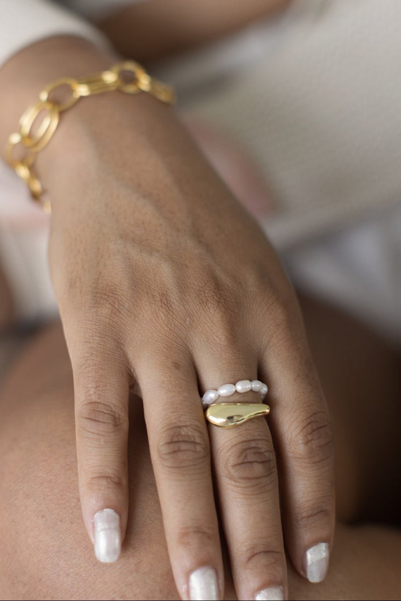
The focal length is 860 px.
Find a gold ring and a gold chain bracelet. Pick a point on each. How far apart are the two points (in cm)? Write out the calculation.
Gold ring: pixel (234, 413), depth ~ 23.8 cm
Gold chain bracelet: pixel (54, 109), depth ~ 30.2 cm
Gap across the image ~ 11.7 cm
Depth gap = 30.2 - 23.8 = 6.4 cm
Distance = sqrt(gap across the image**2 + depth gap**2) = sqrt(11.7**2 + 6.4**2) = 13.3 cm
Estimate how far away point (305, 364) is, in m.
0.256
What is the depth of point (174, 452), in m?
0.234
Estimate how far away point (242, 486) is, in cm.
23.3
